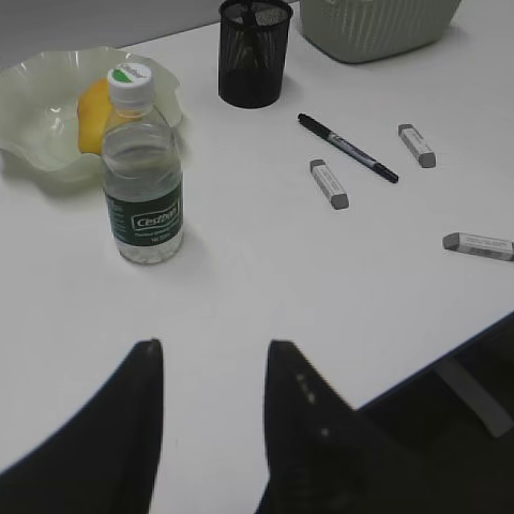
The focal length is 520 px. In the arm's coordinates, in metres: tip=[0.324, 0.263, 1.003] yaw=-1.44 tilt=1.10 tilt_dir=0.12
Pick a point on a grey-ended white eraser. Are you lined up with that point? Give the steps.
Grey-ended white eraser: at (466, 243)
Where the gripper would land, going straight down: below the image
Gap right in the image ≈ 0.228 m
Gap up in the image ≈ 0.249 m
Image right, in the arm's axes = (cos(yaw), sin(yaw)) = (cos(-1.44), sin(-1.44)) = (0.130, -0.991)
Image up, in the arm's axes = (-sin(yaw), cos(yaw)) = (0.991, 0.130)
Move = gap right * image right + gap up * image up = 0.228 * (0.130, -0.991) + 0.249 * (0.991, 0.130) = (0.276, -0.194) m
Goal = tip + move = (0.324, 0.263) + (0.276, -0.194) = (0.600, 0.069) m
Distance to move = sqrt(0.276^2 + (-0.194)^2) = 0.337 m
Lined up (within 0.02 m)? 0.337 >= 0.02, so no
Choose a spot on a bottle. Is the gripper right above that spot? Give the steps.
Bottle: at (142, 174)
Where the gripper would land, going straight down: below the image
Gap right in the image ≈ -0.044 m
Gap up in the image ≈ 0.238 m
Image right, in the arm's axes = (cos(yaw), sin(yaw)) = (cos(-1.44), sin(-1.44)) = (0.130, -0.991)
Image up, in the arm's axes = (-sin(yaw), cos(yaw)) = (0.991, 0.130)
Move = gap right * image right + gap up * image up = -0.044 * (0.130, -0.991) + 0.238 * (0.991, 0.130) = (0.230, 0.075) m
Goal = tip + move = (0.324, 0.263) + (0.230, 0.075) = (0.554, 0.338) m
Distance to move = sqrt(0.230^2 + 0.075^2) = 0.242 m
Lined up (within 0.02 m)? 0.242 >= 0.02, so no
